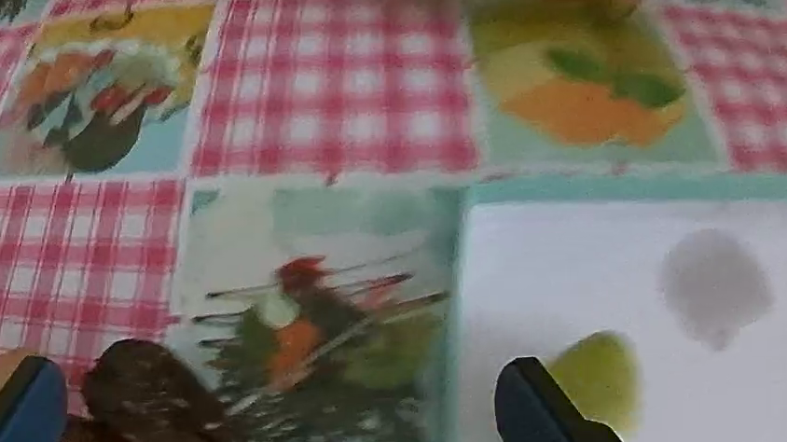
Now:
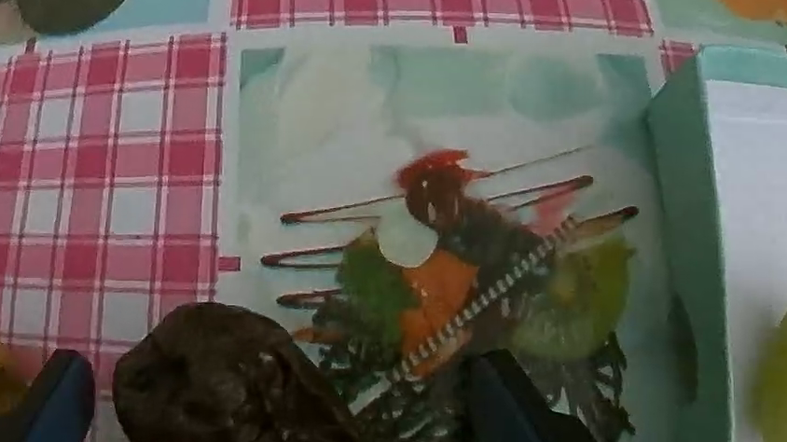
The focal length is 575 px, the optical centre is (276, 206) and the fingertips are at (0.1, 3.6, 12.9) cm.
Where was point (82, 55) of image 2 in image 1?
[100, 187]
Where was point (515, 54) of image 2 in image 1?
[368, 191]
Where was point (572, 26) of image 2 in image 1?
[414, 169]
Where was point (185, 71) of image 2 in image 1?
[159, 202]
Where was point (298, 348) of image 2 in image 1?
[193, 372]
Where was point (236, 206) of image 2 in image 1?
[181, 286]
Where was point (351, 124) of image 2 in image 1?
[253, 239]
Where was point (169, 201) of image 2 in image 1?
[144, 282]
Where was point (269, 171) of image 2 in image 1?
[202, 266]
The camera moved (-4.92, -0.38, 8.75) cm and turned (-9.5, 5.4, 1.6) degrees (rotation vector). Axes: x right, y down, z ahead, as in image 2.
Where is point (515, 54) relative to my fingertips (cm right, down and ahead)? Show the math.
Same point in image 1: (368, 191)
Lens distortion: too large to triangulate
Depth by eye ≈ 14.0 cm
Right of the camera ≈ 6.4 cm
Down from the camera ≈ -4.0 cm
Offset = (right, down, depth) − fingertips = (6.4, -4.0, 14.0) − (0.1, 3.6, 12.9) = (6.3, -7.6, 1.1) cm
If I closed now, would that point be between the fingertips? no
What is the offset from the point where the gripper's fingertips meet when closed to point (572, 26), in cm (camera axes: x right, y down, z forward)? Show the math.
Same point in image 1: (414, 169)
Lens distortion: too large to triangulate
Depth by eye ≈ 14.0 cm
Right of the camera ≈ 8.3 cm
Down from the camera ≈ -5.0 cm
Offset = (right, down, depth) − fingertips = (8.3, -5.0, 14.0) − (0.1, 3.6, 12.9) = (8.2, -8.6, 1.1) cm
If I closed now, would that point be between the fingertips? no
